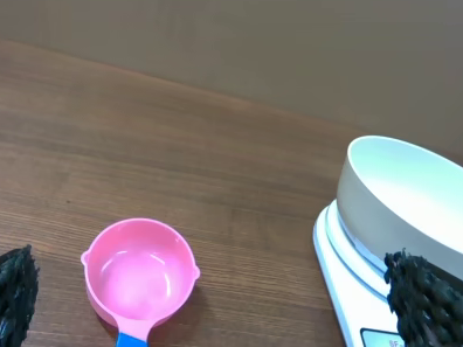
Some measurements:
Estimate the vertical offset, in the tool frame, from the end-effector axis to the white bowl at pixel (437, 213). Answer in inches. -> Shift 6.6in down.
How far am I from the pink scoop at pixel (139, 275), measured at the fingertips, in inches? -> My estimate: 8.0in.
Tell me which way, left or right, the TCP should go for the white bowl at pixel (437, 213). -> Right!
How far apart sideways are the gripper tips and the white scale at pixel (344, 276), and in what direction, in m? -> About 0.104m right.
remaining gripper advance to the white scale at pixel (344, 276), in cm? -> Around 16.4cm to go.
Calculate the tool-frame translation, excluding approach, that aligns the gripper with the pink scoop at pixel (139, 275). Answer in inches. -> The gripper should go 2.3in left and 5.5in down.
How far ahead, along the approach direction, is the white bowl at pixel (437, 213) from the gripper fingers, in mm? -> 243mm in the pointing direction.
